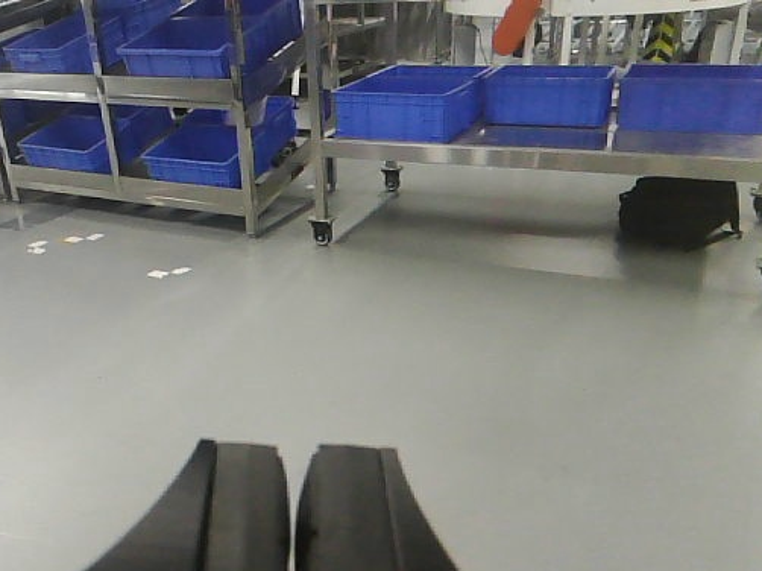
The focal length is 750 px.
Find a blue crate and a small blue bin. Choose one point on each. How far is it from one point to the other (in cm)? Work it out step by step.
Blue crate: pixel (522, 94), depth ≈ 256.4 cm
Small blue bin: pixel (404, 102), depth ≈ 244.2 cm
Gap across the image ≈ 42.8 cm
Depth gap = 256.4 - 244.2 = 12.2 cm
Distance = sqrt(gap across the image^2 + depth gap^2) = sqrt(42.8^2 + 12.2^2) = 44.5 cm
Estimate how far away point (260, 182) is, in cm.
281.5
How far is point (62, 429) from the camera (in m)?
1.749
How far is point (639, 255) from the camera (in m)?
2.445
